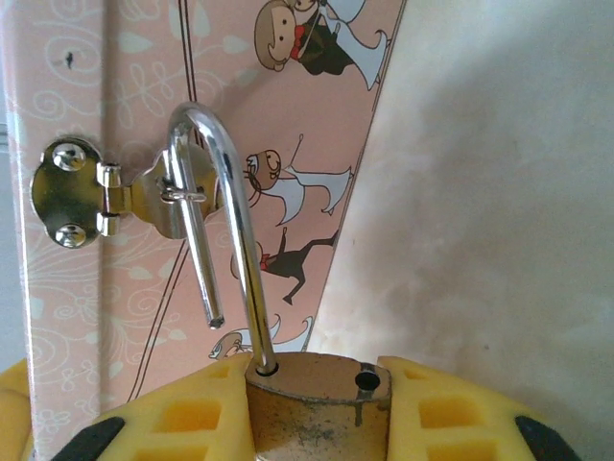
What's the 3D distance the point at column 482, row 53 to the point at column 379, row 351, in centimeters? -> It comes to 8.6 centimeters.
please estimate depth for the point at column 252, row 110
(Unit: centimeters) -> 9.9 centimeters from the camera.
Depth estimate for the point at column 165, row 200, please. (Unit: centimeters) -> 9.4 centimeters, roughly.
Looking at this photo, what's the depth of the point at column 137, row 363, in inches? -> Somewhere near 4.9 inches.
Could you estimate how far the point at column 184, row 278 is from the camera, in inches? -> It's about 4.6 inches away.
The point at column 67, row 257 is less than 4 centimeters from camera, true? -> No.
